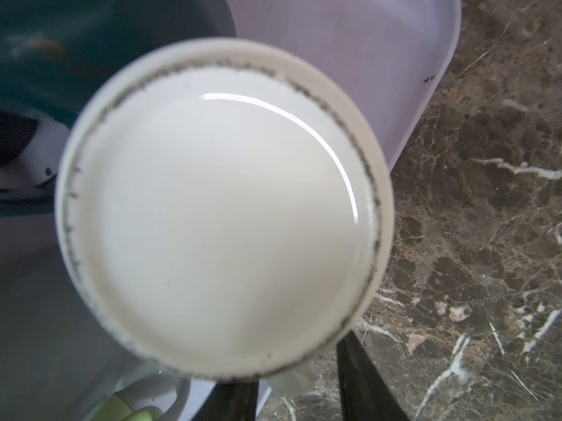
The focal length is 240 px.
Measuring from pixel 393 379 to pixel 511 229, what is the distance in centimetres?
12.6

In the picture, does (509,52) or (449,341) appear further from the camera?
(449,341)

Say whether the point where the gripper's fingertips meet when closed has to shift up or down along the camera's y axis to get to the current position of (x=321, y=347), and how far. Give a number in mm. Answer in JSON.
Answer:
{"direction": "up", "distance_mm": 17}

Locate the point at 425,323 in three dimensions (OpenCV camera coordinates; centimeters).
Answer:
(10.0, 7.3, 15.5)

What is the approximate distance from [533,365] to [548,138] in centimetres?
15.8

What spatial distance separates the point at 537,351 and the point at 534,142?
0.147m

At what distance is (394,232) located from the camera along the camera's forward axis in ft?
0.468

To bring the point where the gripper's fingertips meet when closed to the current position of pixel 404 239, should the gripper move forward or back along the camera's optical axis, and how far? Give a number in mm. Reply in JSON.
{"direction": "forward", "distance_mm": 49}

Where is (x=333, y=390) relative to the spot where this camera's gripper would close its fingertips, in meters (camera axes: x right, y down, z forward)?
(0.030, 0.068, 0.069)

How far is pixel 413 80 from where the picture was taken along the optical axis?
123mm

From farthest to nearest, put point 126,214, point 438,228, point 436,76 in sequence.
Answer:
1. point 438,228
2. point 436,76
3. point 126,214

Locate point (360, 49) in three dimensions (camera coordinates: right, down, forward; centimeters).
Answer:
(4.2, -8.0, 12.1)

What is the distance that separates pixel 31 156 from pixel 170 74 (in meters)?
0.128

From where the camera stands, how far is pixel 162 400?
15.8 centimetres

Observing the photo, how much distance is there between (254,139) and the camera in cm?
5.4

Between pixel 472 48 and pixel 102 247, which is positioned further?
pixel 472 48

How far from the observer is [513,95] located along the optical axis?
12.8 cm

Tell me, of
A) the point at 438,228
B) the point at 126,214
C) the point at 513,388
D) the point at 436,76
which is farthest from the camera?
the point at 513,388

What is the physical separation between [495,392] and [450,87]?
8.36 inches

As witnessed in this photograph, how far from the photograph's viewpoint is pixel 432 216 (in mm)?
141

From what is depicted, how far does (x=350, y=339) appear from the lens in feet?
0.268

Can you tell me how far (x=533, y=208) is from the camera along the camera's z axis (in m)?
0.141

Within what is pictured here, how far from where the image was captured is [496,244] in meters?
0.145

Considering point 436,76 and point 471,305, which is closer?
point 436,76

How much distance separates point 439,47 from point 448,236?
102 mm

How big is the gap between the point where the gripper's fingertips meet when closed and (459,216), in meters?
0.126

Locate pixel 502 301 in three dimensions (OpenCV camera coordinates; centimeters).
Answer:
(15.6, 6.0, 15.3)
